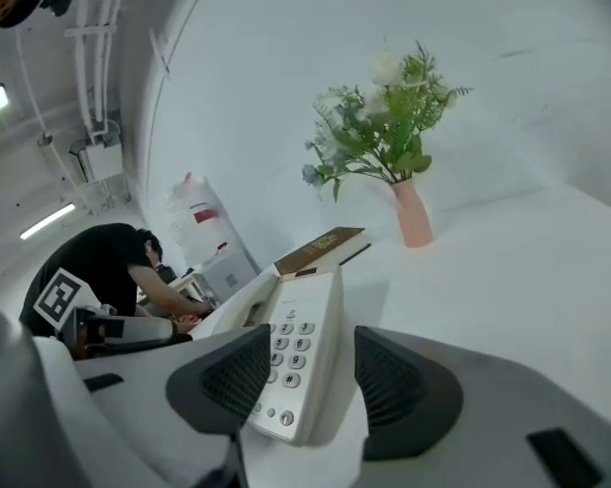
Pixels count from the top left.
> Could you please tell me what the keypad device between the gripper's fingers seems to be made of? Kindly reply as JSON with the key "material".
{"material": "plastic"}
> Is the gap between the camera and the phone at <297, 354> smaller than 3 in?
nope
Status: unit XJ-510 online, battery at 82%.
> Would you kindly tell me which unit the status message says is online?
The unit reported online is XJ-510.
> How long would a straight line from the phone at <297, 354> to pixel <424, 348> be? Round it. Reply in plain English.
Measured in 3D, the distance from the phone at <297, 354> to pixel <424, 348> is 6 in.
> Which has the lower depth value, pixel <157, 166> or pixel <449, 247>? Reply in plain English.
Of pixel <157, 166> and pixel <449, 247>, the lower depth value goes to pixel <449, 247>.
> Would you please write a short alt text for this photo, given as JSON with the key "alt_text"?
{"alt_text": "A robot gripper's view of a white telephone on a white surface, with a book and a vase of flowers behind it and a person leaning over in the background."}
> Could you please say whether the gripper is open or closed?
The gripper is open.
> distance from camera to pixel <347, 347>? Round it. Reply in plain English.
The estimated depth of pixel <347, 347> from the camera is 8 in.
